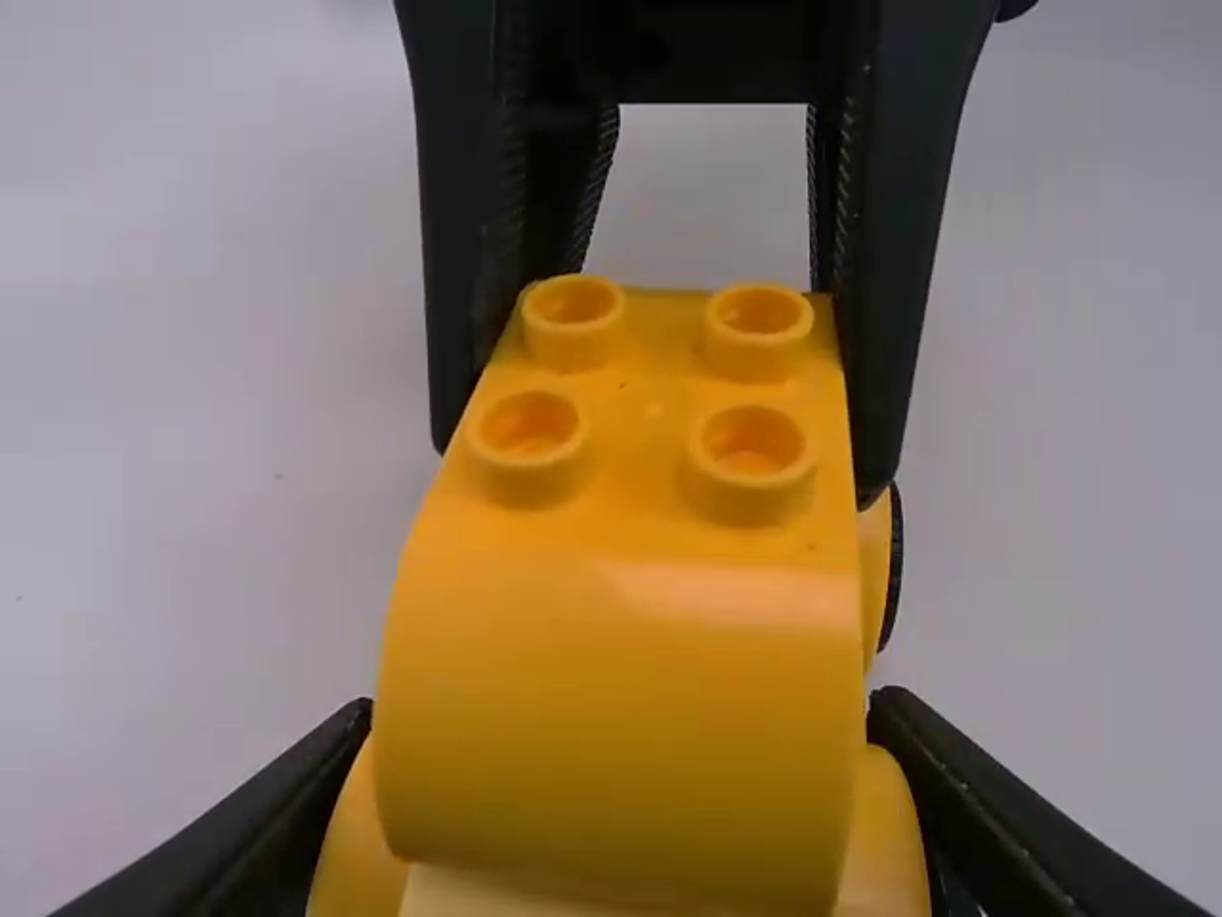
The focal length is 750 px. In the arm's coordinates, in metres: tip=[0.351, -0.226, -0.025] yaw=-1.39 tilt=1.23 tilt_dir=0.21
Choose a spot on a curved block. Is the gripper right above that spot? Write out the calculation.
Curved block: pixel (623, 719)
Spot straight below the gripper: (631, 736)
Gap right in the image ≈ 0.003 m
Gap up in the image ≈ -0.018 m (measured in the arm's xy plane; from this camera angle, the point appears above the landing spot)
Image right, in the arm's axes = (cos(yaw), sin(yaw)) = (cos(-1.39), sin(-1.39)) = (0.180, -0.984)
Image up, in the arm's axes = (-sin(yaw), cos(yaw)) = (0.984, 0.180)
Move = gap right × image right + gap up × image up = 0.003 × (0.180, -0.984) + (-0.018) × (0.984, 0.180) = (-0.017, -0.006) m
Target = tip + move = (0.351, -0.226) + (-0.017, -0.006) = (0.334, -0.232) m
Distance to move = √((-0.017)² + (-0.006)²) = 0.018 m
Lined up (within 0.02 m)? 0.018 < 0.02, so yes
